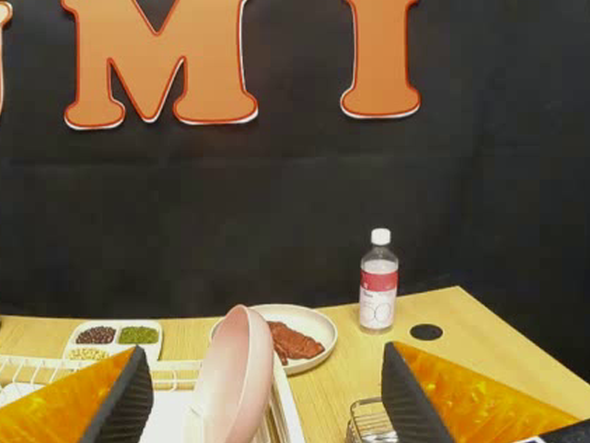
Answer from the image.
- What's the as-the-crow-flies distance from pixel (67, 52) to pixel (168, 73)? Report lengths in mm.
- About 196 mm
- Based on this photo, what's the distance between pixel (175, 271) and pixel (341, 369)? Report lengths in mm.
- About 380 mm
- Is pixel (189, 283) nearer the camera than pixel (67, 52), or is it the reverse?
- Pixel (67, 52)
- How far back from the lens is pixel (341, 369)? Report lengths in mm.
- About 620 mm
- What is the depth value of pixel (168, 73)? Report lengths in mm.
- About 726 mm
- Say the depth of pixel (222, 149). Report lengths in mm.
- About 779 mm
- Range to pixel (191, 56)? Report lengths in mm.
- About 723 mm
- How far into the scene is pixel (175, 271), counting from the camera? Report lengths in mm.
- About 833 mm
